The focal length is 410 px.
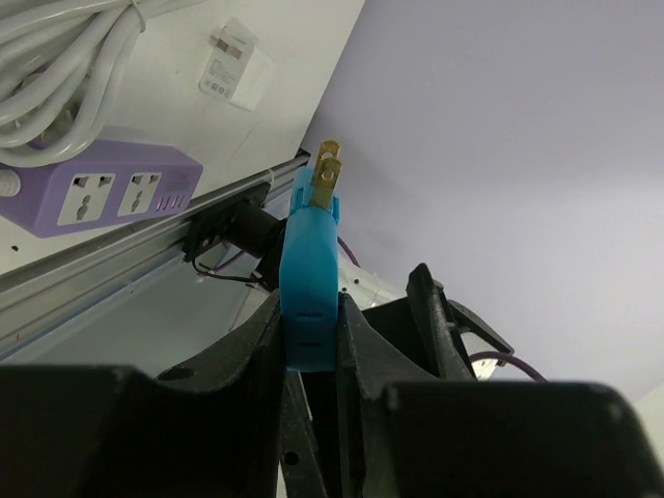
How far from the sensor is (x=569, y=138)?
0.658 meters

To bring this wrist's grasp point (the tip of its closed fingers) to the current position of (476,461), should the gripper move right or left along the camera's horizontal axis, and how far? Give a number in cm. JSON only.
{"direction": "right", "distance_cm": 1.7}

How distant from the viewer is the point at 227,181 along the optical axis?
504 mm

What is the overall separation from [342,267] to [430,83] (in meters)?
0.372

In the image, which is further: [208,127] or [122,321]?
[122,321]

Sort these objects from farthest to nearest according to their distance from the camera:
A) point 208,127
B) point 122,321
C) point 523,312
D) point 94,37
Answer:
point 523,312
point 122,321
point 208,127
point 94,37

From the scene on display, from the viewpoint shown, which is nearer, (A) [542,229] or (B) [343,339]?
(B) [343,339]

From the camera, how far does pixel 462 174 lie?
2.384 ft

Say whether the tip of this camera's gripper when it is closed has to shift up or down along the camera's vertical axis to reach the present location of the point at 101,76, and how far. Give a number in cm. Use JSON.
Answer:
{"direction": "up", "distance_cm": 10.1}

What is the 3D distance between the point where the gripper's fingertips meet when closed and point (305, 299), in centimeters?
3.6

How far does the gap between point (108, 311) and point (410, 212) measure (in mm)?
550

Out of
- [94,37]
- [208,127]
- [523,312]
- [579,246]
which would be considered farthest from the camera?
[523,312]

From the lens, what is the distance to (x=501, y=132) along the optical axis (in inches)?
26.89

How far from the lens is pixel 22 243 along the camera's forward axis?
254 millimetres

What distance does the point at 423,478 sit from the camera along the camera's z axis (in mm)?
29

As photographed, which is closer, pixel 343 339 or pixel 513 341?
pixel 343 339

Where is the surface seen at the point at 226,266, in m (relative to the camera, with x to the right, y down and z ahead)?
(-0.155, 0.022, 0.607)

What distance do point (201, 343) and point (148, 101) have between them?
61.9 centimetres

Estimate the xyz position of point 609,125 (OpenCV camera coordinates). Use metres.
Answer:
(0.441, -0.200, 0.635)

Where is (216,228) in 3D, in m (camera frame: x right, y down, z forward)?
(-0.145, -0.029, 0.514)

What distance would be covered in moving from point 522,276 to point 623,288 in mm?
171

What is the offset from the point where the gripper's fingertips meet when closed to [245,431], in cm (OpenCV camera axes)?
(-0.7, 0.9, -8.8)

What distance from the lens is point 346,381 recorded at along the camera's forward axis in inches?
2.79

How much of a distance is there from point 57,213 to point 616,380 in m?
0.961

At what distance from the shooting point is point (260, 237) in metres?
0.533

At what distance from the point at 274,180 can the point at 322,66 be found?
0.620ft

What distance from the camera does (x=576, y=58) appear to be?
2.021 ft
